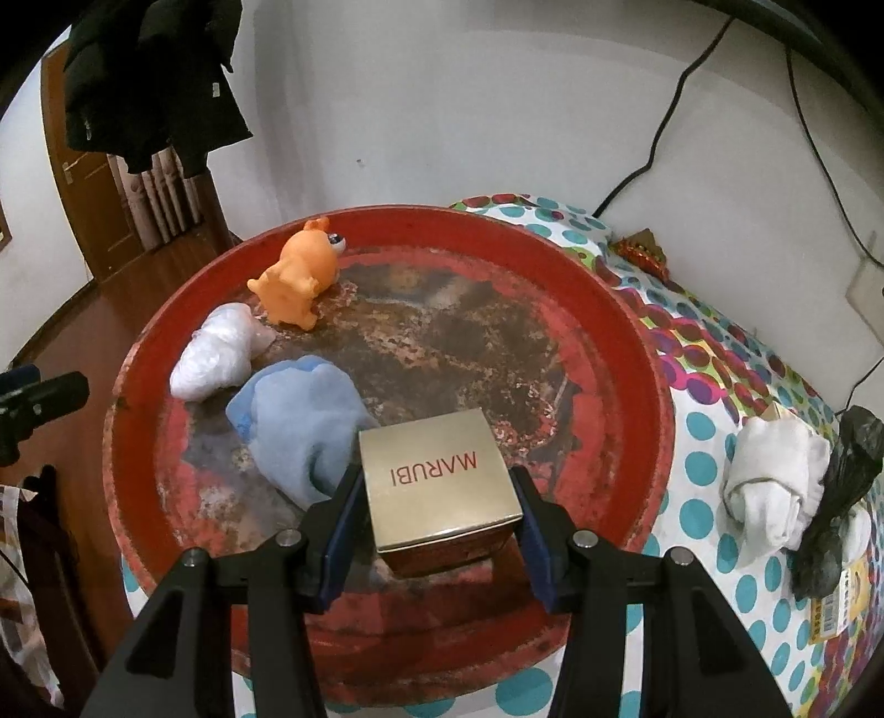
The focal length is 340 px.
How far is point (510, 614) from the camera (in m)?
0.113
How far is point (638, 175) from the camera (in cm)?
25.3
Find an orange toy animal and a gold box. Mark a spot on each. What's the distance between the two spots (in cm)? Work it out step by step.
Orange toy animal: pixel (305, 270), depth: about 19.8 cm
Gold box: pixel (443, 505), depth: about 9.4 cm
Difference across the image: about 13.7 cm
Depth difference = 19.8 - 9.4 = 10.4 cm
Total distance = sqrt(difference across the image^2 + depth difference^2) = sqrt(13.7^2 + 10.4^2) = 17.2 cm
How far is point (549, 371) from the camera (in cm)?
20.1
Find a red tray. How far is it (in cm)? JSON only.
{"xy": [449, 310], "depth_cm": 23.5}
